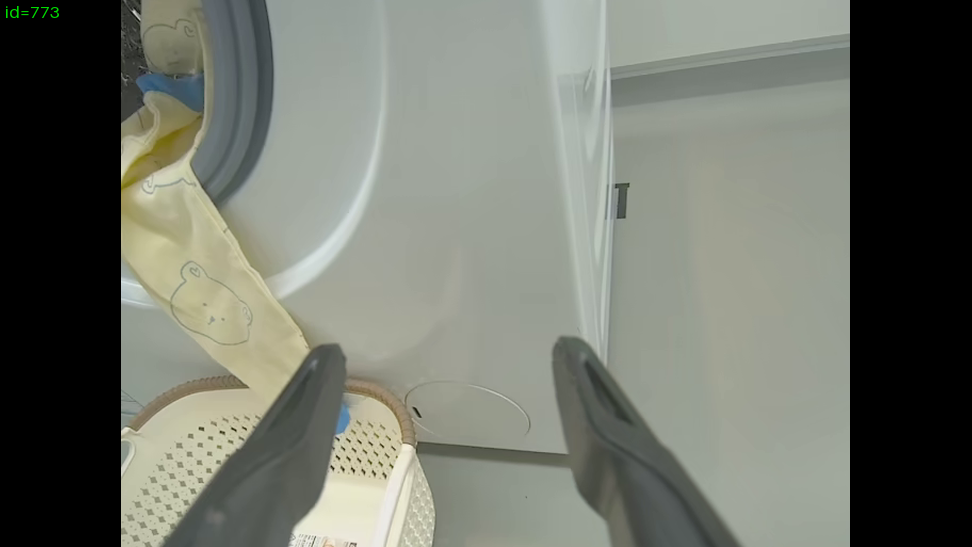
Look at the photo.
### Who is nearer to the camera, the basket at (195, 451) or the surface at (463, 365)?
The surface at (463, 365)

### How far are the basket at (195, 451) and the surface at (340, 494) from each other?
153 millimetres

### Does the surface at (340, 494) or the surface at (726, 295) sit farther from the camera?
The surface at (726, 295)

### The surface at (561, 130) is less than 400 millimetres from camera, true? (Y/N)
Y

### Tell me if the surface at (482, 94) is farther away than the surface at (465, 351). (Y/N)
N

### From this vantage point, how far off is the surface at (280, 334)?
400 millimetres

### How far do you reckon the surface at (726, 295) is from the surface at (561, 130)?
436 millimetres

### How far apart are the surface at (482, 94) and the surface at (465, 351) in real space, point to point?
194 millimetres

